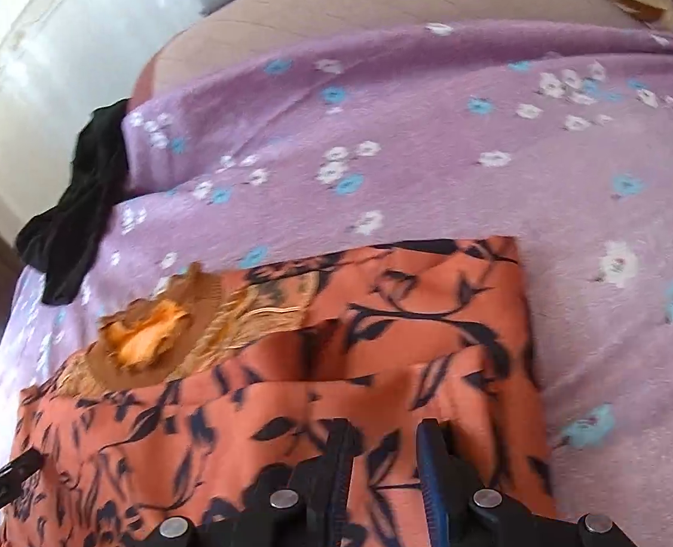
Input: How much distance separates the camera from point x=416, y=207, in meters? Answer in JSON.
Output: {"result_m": 0.234}
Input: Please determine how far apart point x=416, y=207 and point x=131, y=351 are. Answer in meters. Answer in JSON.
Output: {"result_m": 0.239}
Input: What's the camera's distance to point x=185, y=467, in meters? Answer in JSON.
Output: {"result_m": 0.155}
